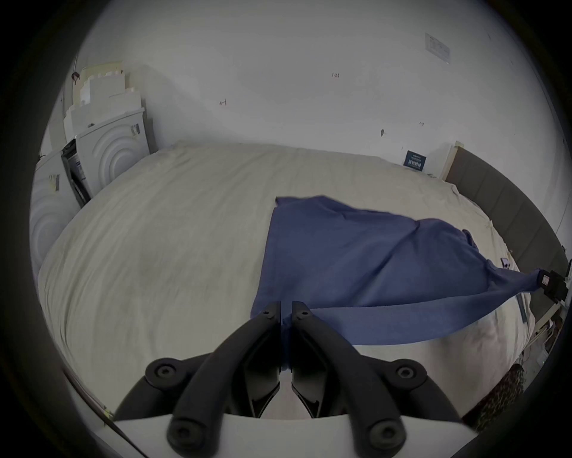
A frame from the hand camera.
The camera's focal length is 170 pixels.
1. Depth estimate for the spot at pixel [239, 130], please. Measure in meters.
Roughly 0.913 meters from the viewpoint.
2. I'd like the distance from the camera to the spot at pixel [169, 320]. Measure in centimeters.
It's roughly 18.7 centimeters from the lens.
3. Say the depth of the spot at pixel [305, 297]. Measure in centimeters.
I'd say 22.1 centimeters.
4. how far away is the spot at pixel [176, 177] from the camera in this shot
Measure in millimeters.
Roughly 510 millimeters.
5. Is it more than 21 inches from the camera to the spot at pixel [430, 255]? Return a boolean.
False
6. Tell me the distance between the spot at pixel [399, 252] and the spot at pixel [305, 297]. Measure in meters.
About 0.224 meters apart.
